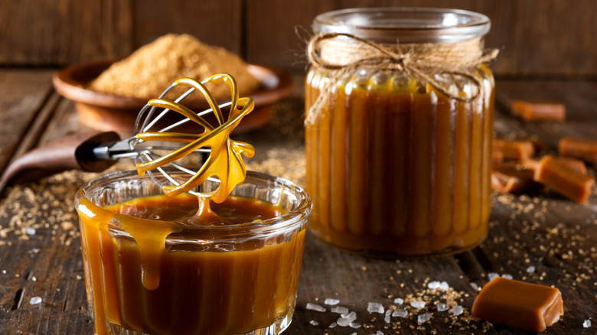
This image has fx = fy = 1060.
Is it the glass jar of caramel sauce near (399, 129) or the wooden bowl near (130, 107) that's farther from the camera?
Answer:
The wooden bowl, by depth.
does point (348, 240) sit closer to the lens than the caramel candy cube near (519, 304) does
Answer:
No.
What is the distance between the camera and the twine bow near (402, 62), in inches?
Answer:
16.0 in.
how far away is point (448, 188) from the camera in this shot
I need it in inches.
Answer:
I'd say 16.5 in.
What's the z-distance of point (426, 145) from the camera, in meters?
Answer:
The camera is 0.411 m from point (426, 145).
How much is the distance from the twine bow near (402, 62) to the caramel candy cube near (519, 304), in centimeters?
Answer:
Straight line: 10.3 cm.
